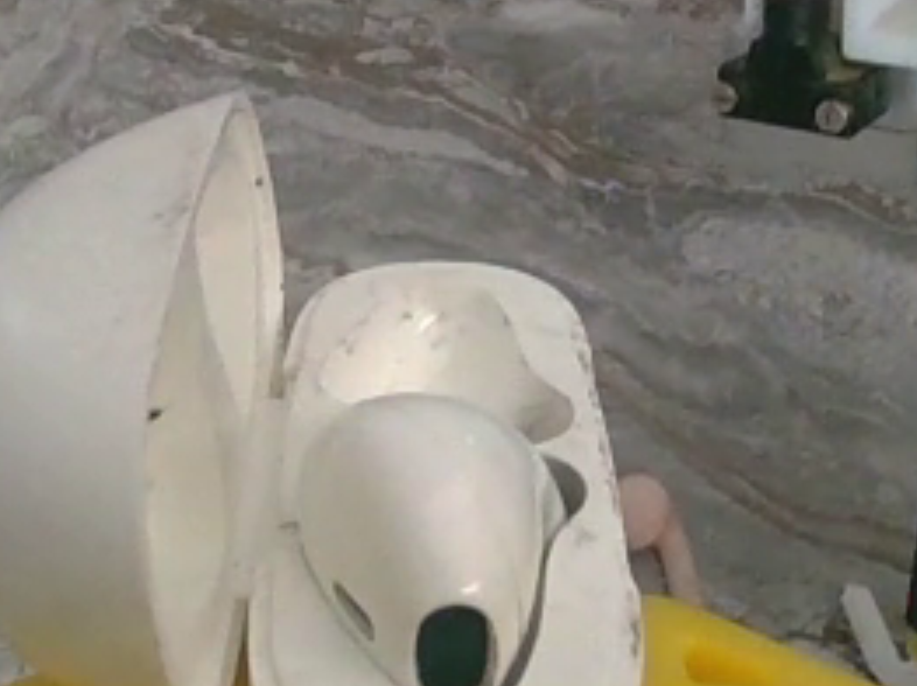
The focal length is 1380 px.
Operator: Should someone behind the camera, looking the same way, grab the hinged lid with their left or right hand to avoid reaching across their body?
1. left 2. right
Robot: 1
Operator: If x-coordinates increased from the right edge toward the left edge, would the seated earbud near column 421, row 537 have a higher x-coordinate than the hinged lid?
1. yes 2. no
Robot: 2
